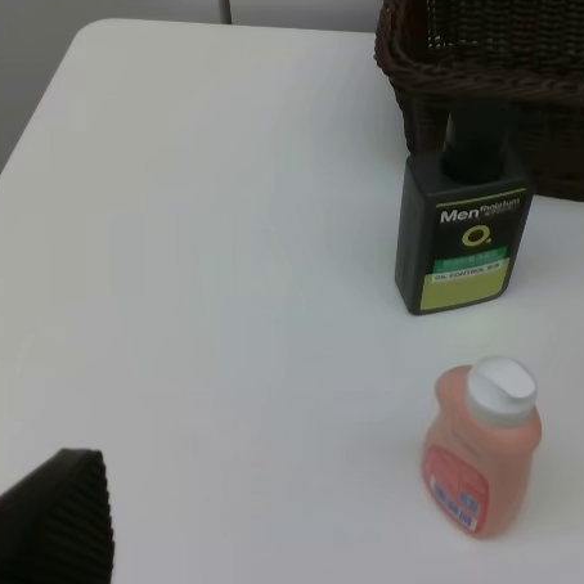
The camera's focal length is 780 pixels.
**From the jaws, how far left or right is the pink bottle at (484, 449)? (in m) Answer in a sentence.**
The TCP must translate sideways to align with the pink bottle at (484, 449), by 0.067 meters to the right.

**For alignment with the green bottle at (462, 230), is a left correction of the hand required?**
no

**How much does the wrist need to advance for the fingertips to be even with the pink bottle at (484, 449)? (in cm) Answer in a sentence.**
Depth-wise, along the approach, the pink bottle at (484, 449) lies in front of the fingers by 21.3 centimeters.

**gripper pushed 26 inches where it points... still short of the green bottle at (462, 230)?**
no

